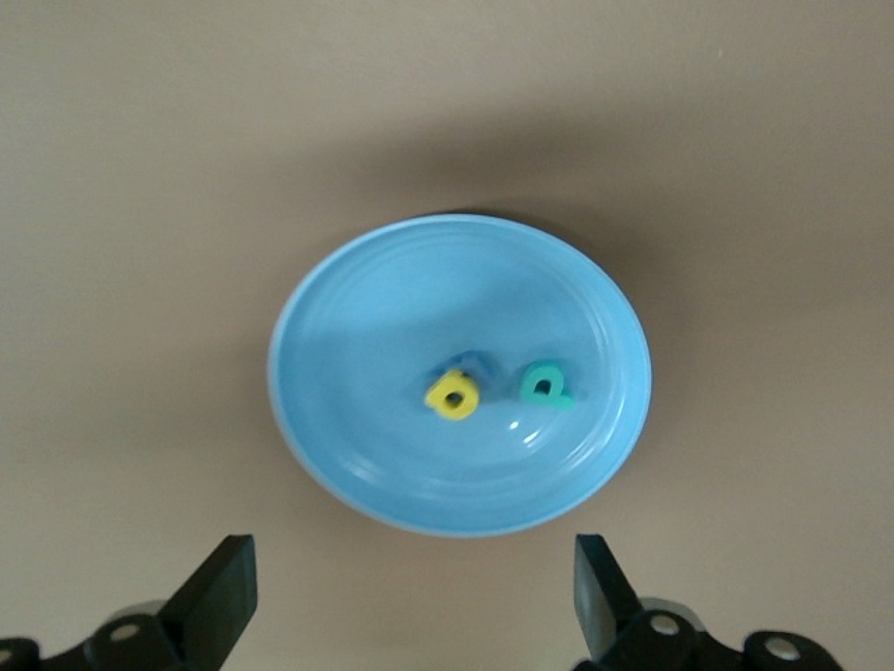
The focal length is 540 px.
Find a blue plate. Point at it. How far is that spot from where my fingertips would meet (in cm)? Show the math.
Where the fingertips would meet: at (417, 546), depth ≈ 16.4 cm
Blue plate: at (429, 292), depth ≈ 27.9 cm
Ahead = object depth - fingertip depth = 27.9 - 16.4 = 11.5 cm
Right of the fingertips ≈ -0.1 cm
Down from the fingertips ≈ -8.7 cm
Straight-line distance = sqrt(ahead^2 + right^2 + down^2) = sqrt(11.5^2 + (-0.1)^2 + (-8.7)^2) = 14.4 cm
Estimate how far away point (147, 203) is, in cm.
26.9
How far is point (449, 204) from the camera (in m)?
0.264
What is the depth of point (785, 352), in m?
0.293
